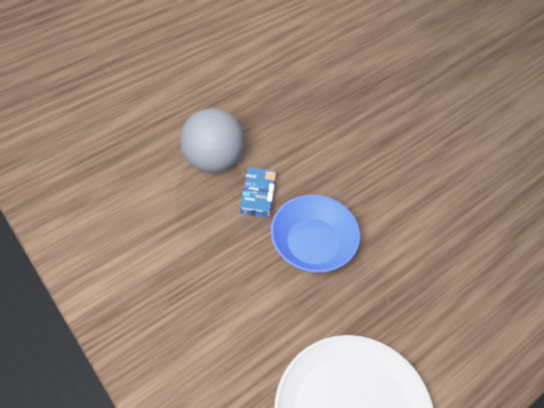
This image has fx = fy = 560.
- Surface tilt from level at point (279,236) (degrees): 48°
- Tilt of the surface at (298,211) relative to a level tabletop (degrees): 47°
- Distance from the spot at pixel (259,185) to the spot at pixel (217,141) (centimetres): 6.6 centimeters
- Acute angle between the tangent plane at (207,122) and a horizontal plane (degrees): 8°
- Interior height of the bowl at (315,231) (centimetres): 1.8 centimeters
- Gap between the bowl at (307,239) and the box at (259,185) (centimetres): 1.3 centimeters
